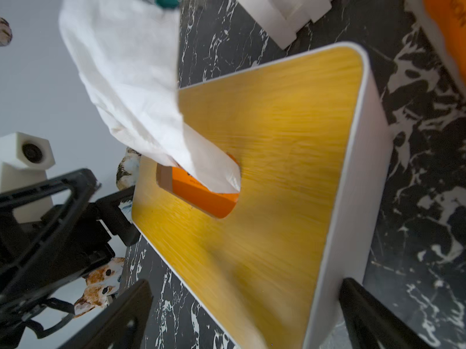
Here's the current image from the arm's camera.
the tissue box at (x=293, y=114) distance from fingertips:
8.1 cm
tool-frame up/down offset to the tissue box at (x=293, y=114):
7.2 cm up
